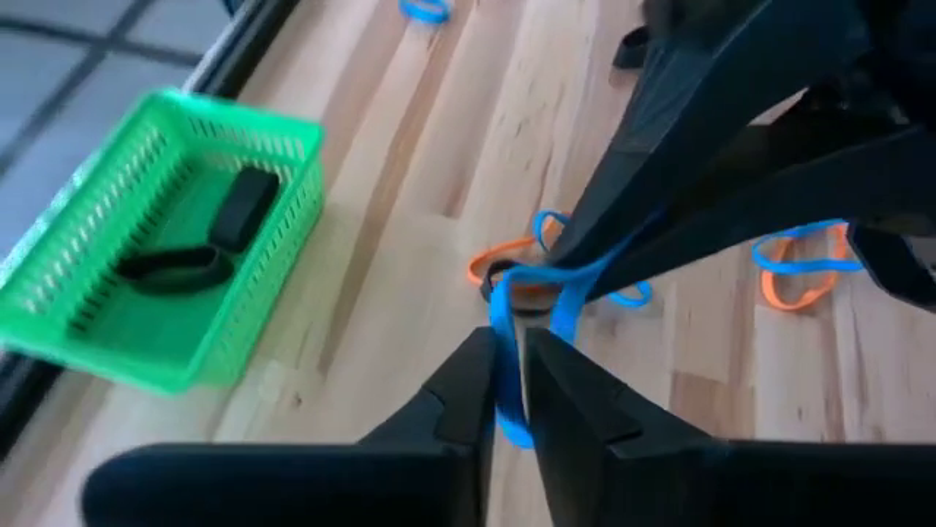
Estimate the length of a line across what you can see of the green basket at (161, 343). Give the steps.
True size ≈ 15.4 cm
Opposite edges: (95, 373), (226, 103)
Size in the image = √((226 - 95)² + (373 - 103)²) = 300 px
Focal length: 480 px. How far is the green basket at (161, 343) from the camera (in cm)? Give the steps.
Depth = focal length × true size / size in the image = 480 × 15.4 / 300 = 24.6 cm
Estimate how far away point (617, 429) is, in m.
0.061
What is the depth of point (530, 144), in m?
0.323
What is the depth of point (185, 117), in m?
0.277
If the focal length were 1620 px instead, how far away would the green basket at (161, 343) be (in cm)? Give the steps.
Depth = focal length × true size / size in the image = 1620 × 15.4 / 300 = 83.2 cm
